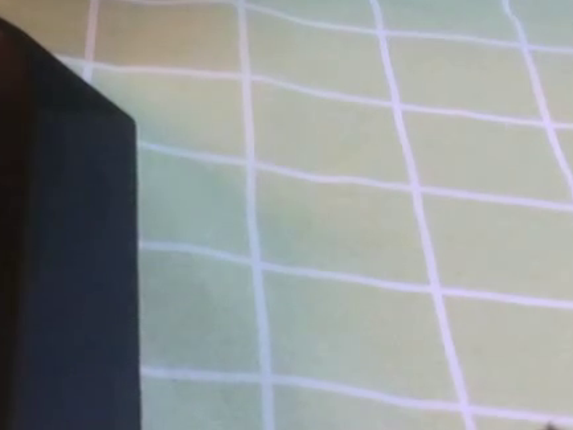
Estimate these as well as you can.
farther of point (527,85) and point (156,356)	point (527,85)
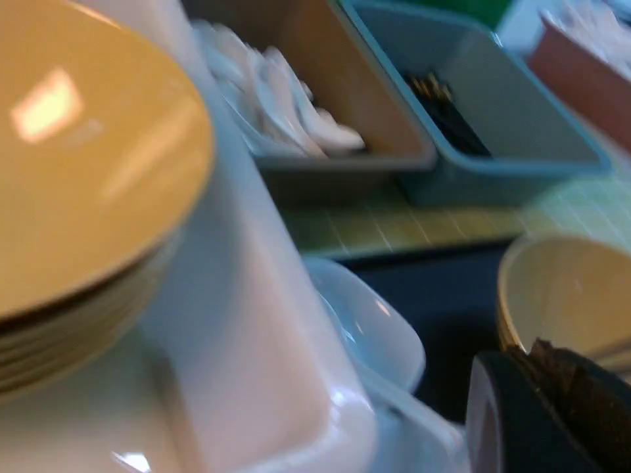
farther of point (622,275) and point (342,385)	point (622,275)
